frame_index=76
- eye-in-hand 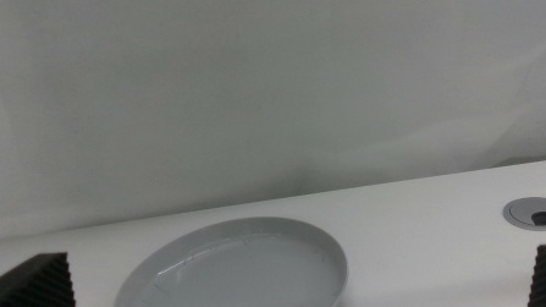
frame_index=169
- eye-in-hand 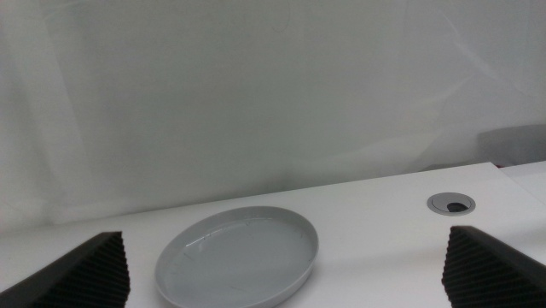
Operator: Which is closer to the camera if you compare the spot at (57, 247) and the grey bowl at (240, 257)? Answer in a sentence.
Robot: Pretty sure it's the grey bowl at (240, 257).
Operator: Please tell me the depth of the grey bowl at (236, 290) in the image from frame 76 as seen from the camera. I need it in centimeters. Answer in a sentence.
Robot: Its depth is about 45.7 cm.
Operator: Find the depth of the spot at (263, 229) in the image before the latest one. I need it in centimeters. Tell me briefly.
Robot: 53.1 cm.
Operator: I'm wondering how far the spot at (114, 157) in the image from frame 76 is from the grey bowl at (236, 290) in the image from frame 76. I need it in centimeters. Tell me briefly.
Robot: Best guess: 22.3 cm.
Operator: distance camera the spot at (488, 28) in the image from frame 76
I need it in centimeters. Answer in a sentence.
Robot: The depth is 57.9 cm.
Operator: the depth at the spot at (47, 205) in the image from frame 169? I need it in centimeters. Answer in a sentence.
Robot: The camera is 60.7 cm from the spot at (47, 205) in the image from frame 169.
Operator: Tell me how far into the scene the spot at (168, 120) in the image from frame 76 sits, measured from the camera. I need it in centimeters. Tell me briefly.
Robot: About 58.3 cm from the camera.
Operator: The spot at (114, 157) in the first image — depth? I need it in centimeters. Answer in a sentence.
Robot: Its depth is about 59.3 cm.
